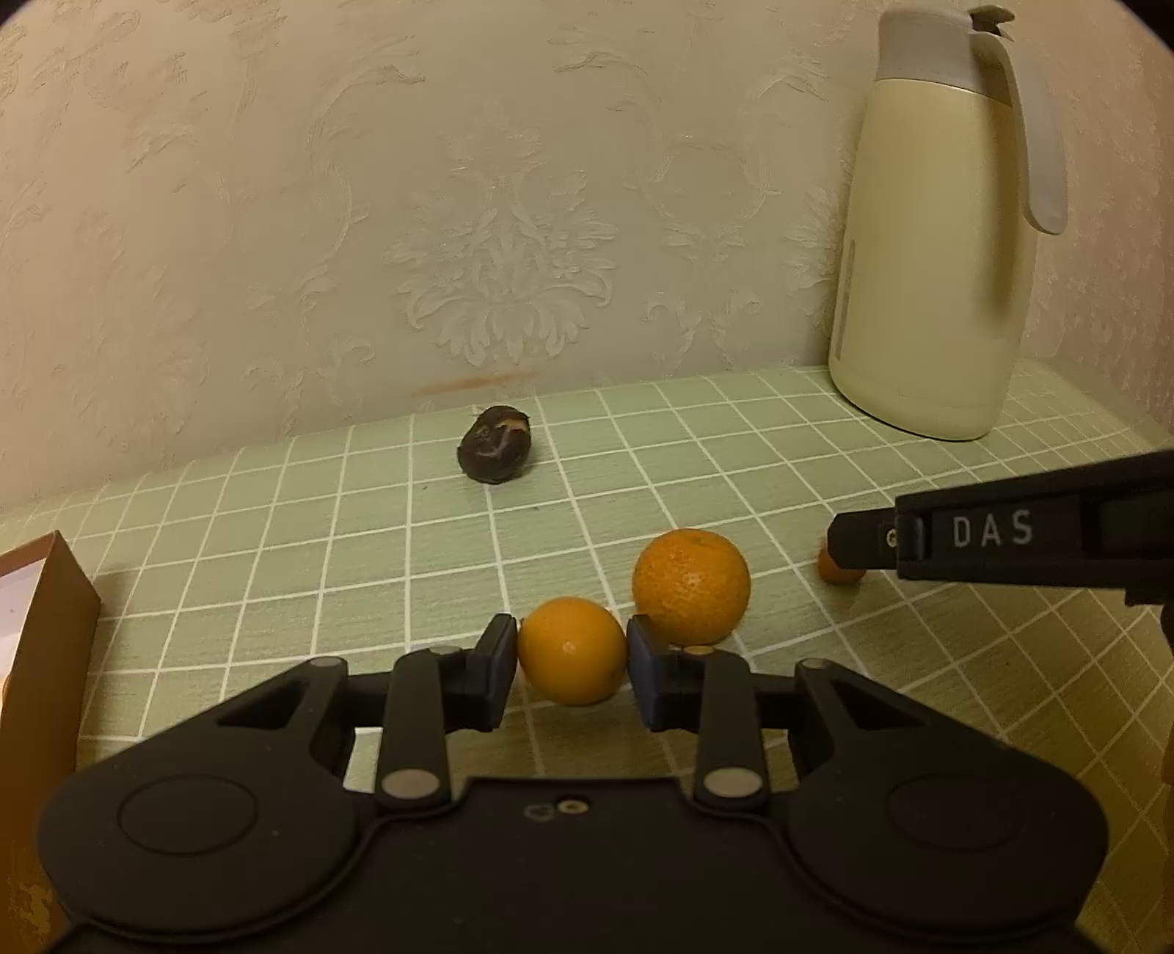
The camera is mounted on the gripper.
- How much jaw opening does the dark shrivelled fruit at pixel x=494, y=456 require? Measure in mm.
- My estimate is 34 mm.
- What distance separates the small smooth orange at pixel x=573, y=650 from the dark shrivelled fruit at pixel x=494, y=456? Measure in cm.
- That's roughly 13.6 cm.
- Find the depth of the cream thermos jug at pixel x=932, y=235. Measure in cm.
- The cream thermos jug at pixel x=932, y=235 sits about 22.5 cm away.
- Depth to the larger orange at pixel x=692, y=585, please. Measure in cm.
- The depth is 16.4 cm.
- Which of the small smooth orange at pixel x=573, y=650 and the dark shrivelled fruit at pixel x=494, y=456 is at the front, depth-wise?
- The small smooth orange, I think.
